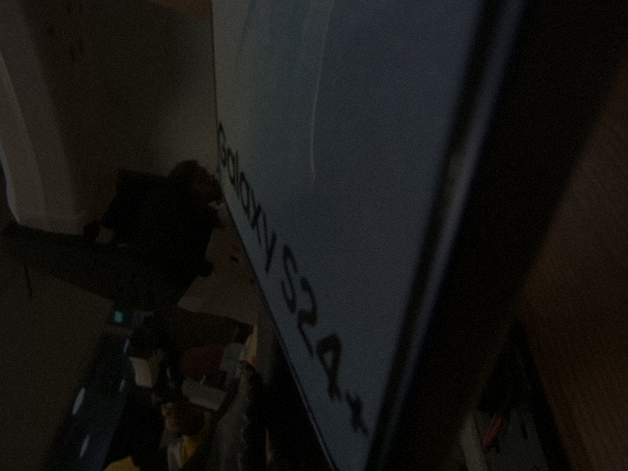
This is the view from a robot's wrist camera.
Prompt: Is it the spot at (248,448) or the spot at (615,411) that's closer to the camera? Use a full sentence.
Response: Of the spot at (615,411) and the spot at (248,448), the one nearer the lens is the spot at (248,448).

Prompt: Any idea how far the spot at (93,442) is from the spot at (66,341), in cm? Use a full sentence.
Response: distance from the spot at (93,442) to the spot at (66,341) is roughly 96 centimeters

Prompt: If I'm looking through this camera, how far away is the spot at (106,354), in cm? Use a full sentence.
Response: Seen from the camera, the spot at (106,354) lies at a depth of 424 centimeters.

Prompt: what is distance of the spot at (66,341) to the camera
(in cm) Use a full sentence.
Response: The spot at (66,341) has a depth from the camera of 404 centimeters.

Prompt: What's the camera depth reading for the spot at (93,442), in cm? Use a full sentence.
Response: The camera is separated from the spot at (93,442) by 385 centimeters.

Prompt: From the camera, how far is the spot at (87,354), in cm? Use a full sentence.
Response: The spot at (87,354) is at a depth of 417 centimeters.

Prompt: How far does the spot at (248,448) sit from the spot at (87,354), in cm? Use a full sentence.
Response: Measured point to point, the spot at (87,354) and the spot at (248,448) are 481 centimeters apart.

